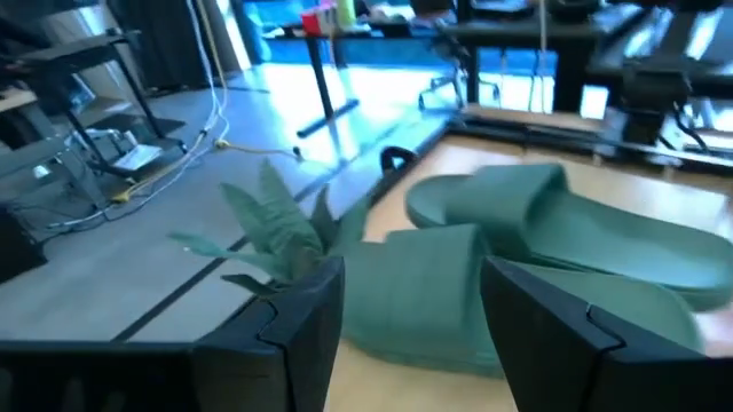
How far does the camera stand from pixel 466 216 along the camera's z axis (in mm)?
309

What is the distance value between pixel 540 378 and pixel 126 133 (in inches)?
132.47

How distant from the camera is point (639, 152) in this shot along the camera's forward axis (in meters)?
0.66

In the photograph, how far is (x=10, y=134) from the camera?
2064mm

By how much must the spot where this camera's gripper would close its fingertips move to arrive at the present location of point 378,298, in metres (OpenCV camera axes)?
(-0.004, 0.043, 0.152)

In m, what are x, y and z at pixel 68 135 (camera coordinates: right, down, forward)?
(-1.930, -0.476, 2.346)

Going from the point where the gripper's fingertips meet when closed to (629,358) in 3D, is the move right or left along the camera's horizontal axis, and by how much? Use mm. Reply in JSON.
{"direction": "right", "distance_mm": 28}

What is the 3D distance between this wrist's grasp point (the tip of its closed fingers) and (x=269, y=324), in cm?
5.2

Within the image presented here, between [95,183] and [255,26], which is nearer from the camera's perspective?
[95,183]

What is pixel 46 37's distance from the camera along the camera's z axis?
2210 millimetres

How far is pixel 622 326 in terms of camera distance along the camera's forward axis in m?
0.07

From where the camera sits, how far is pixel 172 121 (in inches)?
130.06

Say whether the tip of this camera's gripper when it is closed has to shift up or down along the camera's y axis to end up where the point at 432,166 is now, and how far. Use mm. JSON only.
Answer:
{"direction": "up", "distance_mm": 107}

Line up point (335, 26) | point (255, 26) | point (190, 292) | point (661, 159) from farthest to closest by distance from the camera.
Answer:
1. point (255, 26)
2. point (335, 26)
3. point (190, 292)
4. point (661, 159)

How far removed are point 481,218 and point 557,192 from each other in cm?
9.5

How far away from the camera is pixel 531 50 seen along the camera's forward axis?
98.6 centimetres

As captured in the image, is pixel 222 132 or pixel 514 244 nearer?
pixel 514 244

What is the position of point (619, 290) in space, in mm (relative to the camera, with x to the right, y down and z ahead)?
(169, 55, 250)

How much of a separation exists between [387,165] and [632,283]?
536 mm

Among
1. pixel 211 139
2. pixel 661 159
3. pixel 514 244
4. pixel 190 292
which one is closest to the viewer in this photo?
pixel 514 244

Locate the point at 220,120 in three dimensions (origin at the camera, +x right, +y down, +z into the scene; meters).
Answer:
(-1.342, -0.801, 3.317)

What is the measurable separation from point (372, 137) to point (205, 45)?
2.17 metres

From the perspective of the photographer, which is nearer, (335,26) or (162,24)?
(335,26)

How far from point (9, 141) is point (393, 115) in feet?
7.96

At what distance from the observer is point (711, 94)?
30.76 inches

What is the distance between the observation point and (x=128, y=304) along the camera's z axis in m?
1.63

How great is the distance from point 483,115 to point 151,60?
149.89 inches
